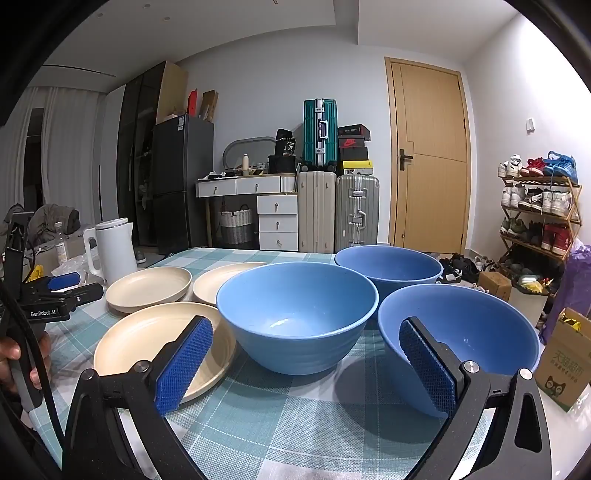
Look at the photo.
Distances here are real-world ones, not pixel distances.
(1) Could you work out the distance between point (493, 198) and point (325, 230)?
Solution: That's roughly 211.1 cm.
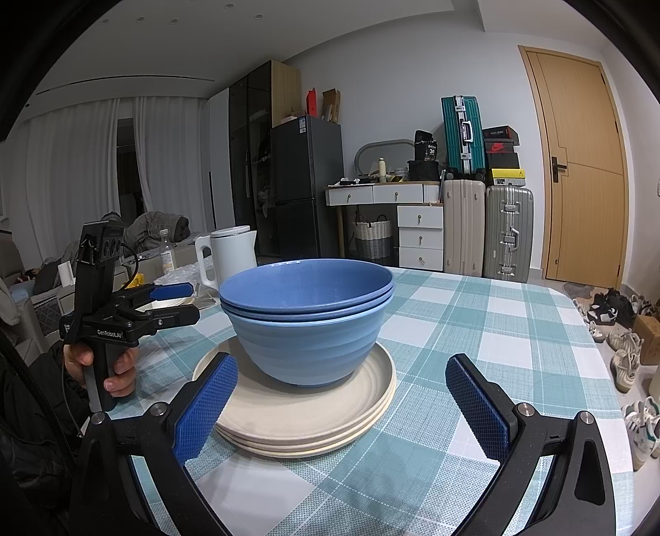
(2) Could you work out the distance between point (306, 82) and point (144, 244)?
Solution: That's roughly 296.9 cm.
